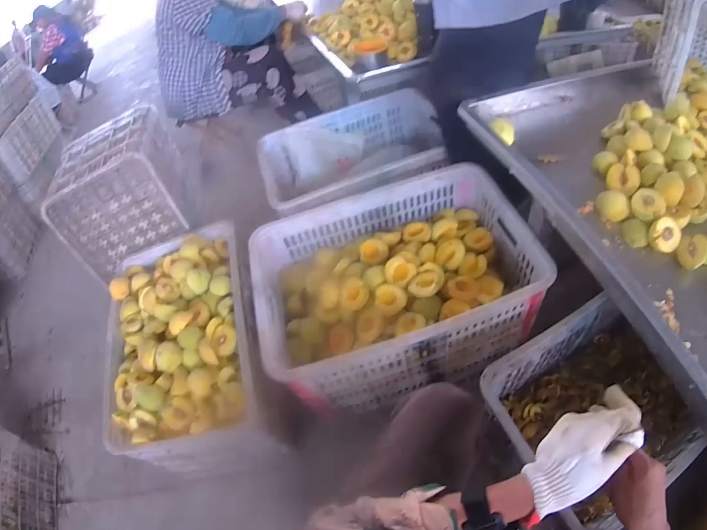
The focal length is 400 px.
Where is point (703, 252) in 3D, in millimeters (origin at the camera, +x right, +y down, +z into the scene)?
(526, 1, 423)

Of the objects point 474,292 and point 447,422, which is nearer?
point 447,422

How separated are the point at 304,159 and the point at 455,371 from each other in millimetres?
688

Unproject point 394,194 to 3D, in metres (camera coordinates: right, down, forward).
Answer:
(0.085, -0.148, 0.812)

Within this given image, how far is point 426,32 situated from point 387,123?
12.93 inches

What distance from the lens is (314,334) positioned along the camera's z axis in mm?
775

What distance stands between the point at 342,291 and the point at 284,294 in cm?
16.1

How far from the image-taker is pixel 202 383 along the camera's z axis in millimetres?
637

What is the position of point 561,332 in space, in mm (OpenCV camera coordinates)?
(345, 122, 592)

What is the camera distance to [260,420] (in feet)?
2.26

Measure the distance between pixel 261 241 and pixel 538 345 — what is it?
0.56 meters

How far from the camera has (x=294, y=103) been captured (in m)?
1.30

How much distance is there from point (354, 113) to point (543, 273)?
742mm

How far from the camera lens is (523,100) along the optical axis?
731 millimetres

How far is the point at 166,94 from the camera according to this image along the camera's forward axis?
3.744ft

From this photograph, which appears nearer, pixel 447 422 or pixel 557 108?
pixel 447 422

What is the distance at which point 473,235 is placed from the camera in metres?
0.83

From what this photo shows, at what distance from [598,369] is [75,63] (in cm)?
333.5

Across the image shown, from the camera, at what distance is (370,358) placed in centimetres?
64.6

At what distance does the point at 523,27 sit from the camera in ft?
2.03
